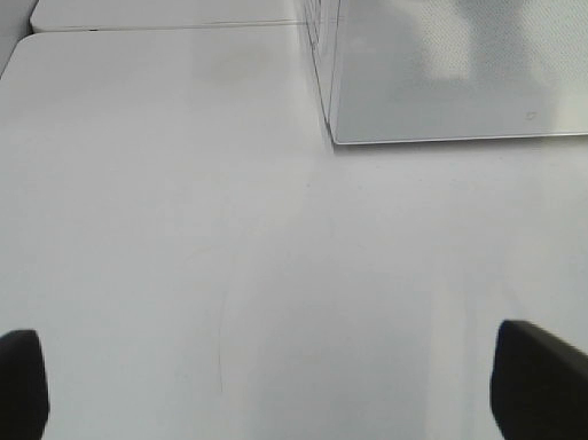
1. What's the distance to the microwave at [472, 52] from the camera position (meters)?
about 0.465 meters
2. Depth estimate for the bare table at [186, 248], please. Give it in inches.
about 17.7 inches
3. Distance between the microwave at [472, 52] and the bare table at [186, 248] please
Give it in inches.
about 11.0 inches
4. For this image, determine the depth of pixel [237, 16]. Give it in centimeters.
about 69.5 centimeters
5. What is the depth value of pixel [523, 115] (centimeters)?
about 51.7 centimeters
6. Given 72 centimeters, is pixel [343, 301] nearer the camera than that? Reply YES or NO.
YES
